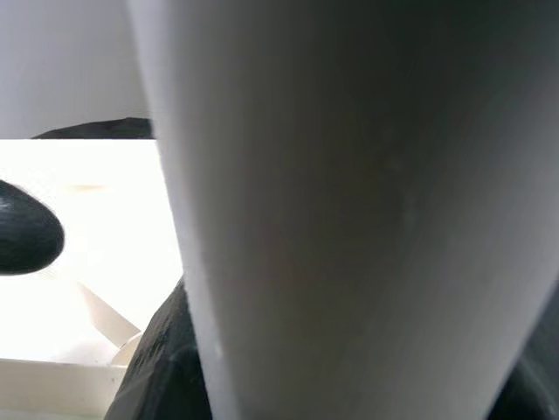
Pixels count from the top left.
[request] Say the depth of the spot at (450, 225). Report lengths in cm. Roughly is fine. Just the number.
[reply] 5
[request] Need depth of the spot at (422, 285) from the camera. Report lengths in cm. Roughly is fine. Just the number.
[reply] 5
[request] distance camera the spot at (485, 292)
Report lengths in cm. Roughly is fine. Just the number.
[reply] 5
